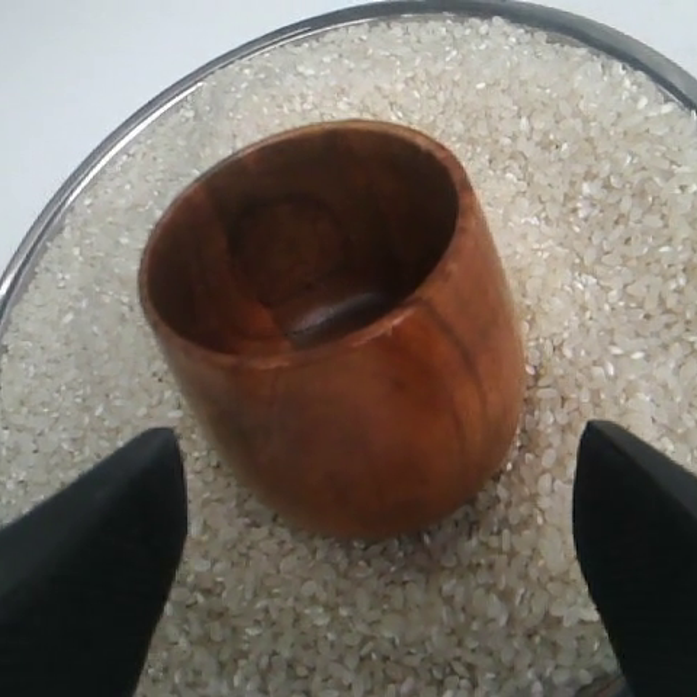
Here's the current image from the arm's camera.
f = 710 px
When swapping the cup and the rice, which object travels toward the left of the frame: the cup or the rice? the rice
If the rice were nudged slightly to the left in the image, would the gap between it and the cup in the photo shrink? yes
